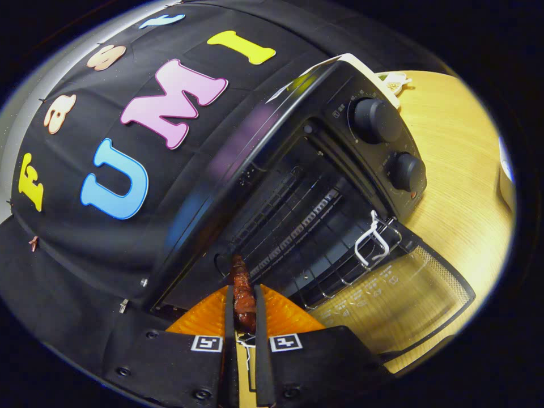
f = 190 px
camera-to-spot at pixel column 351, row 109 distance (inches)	4
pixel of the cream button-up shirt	cream button-up shirt not visible
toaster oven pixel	column 270, row 147
